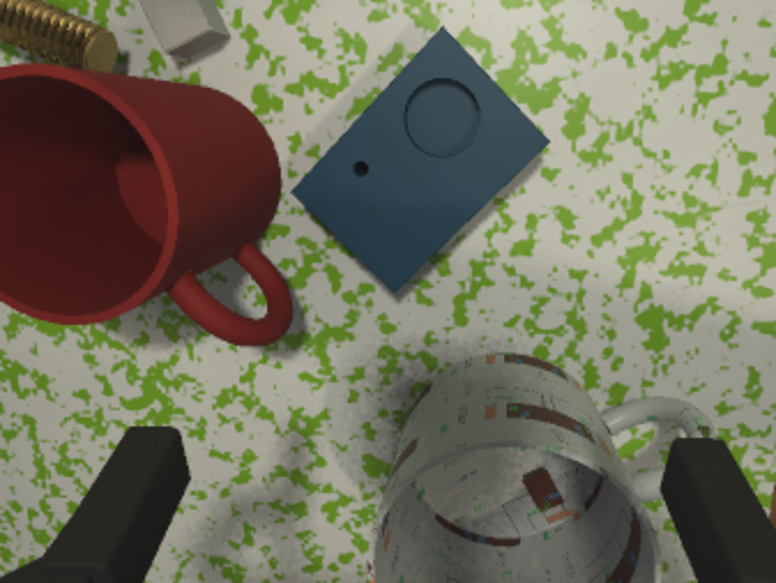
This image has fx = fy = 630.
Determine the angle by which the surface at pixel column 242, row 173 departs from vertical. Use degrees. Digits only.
0
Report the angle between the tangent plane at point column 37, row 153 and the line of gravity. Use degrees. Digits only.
0
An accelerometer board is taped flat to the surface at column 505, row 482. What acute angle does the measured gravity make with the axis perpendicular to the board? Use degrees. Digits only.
0
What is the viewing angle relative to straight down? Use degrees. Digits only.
17
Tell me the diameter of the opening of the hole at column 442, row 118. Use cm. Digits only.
3
